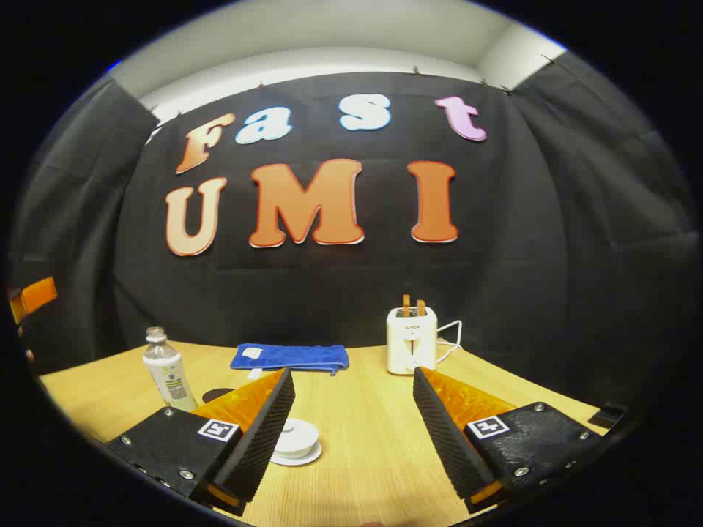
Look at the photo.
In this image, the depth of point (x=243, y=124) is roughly 702 mm.
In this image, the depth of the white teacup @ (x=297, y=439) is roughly 206 mm.
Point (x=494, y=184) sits 735 mm from the camera.
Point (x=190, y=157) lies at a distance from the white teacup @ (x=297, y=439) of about 1056 mm.
